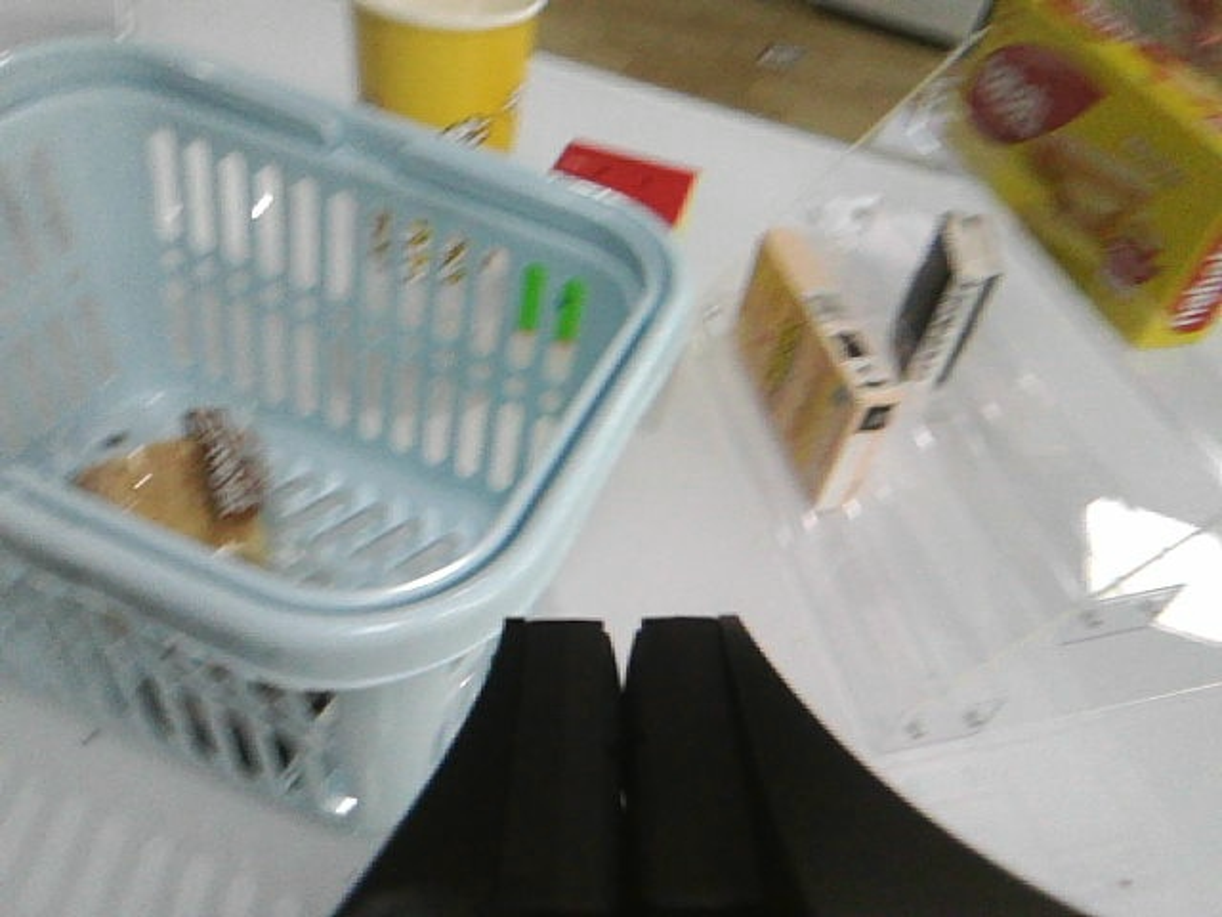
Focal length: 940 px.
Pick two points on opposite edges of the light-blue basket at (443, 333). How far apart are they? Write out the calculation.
Actual size ≈ 26.6 cm
Opposite edges: (149, 736), (374, 114)
Apparent size = √((374 − 149)² + (736 − 114)²) = 661 px
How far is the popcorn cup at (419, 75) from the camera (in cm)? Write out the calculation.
Actual size ≈ 9.5 cm
Opposite edges: (358, 75), (524, 75)
Apparent size = 524 − 358 = 166 px
Distance = focal length × actual size ÷ apparent size = 940 × 9.5 ÷ 166 = 53.8 cm
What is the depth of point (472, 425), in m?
0.481
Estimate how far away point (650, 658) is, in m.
0.103
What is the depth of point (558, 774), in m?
0.083
